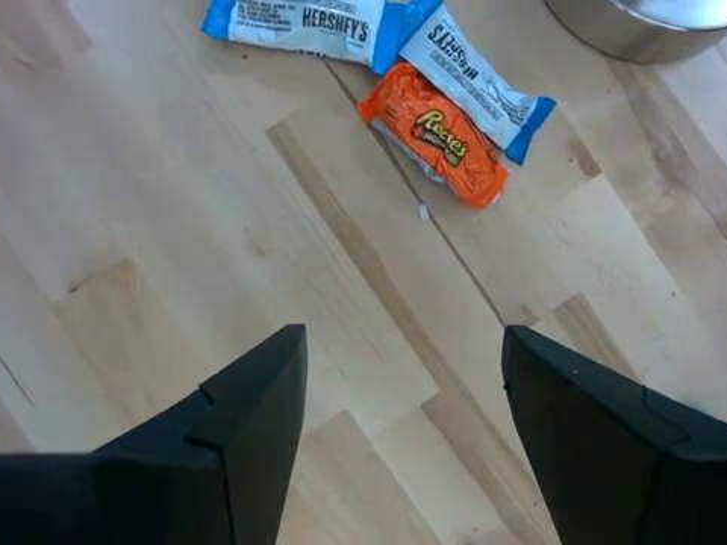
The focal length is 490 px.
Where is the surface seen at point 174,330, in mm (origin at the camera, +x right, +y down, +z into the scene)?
(-91, 28, 239)

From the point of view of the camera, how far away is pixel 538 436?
3.53 inches

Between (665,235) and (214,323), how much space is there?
0.232 m

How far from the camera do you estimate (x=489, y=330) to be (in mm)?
246

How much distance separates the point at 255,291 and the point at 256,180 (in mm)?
54

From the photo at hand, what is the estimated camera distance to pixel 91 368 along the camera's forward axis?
0.780 feet

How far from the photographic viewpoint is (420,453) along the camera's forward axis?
24.5cm

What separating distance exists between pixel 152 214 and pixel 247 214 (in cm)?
4.6

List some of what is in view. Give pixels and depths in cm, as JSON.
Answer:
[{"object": "orange peanut-butter-cup wrapper", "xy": [438, 140], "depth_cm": 22.8}]

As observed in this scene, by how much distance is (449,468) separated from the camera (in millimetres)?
246

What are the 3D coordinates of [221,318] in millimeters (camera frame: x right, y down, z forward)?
(-69, 22, 240)

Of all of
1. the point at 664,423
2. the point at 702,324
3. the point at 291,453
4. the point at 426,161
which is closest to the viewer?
the point at 664,423

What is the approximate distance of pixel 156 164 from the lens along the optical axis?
0.782 feet

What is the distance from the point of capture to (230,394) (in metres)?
0.074

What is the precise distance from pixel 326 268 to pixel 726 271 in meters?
0.207

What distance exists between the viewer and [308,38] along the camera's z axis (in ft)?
0.746

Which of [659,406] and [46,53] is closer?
[659,406]

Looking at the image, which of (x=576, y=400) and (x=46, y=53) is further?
(x=46, y=53)
